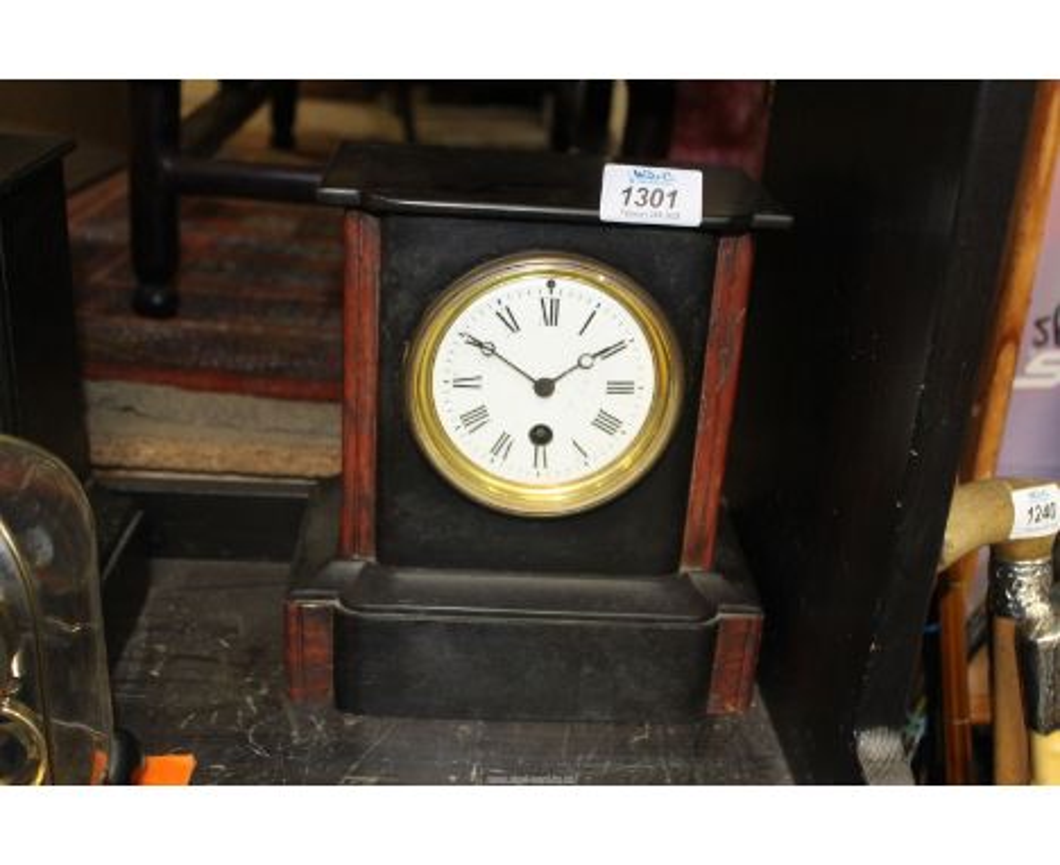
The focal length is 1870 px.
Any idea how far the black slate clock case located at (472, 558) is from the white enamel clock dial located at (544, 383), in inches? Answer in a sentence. Going straight from the black slate clock case located at (472, 558) to the white enamel clock dial located at (544, 383) covers 4.0 inches.
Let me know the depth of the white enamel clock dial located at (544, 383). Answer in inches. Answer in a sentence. Relative to the camera, the white enamel clock dial located at (544, 383) sits at a depth of 34.6 inches.
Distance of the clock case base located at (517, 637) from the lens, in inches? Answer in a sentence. Relative to the camera, the clock case base located at (517, 637) sits at a depth of 35.9 inches.
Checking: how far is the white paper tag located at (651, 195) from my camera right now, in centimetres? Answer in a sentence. The range from the camera to the white paper tag located at (651, 195) is 85.4 centimetres.
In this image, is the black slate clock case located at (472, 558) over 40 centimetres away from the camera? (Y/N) Y.
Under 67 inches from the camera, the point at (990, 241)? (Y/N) Y.
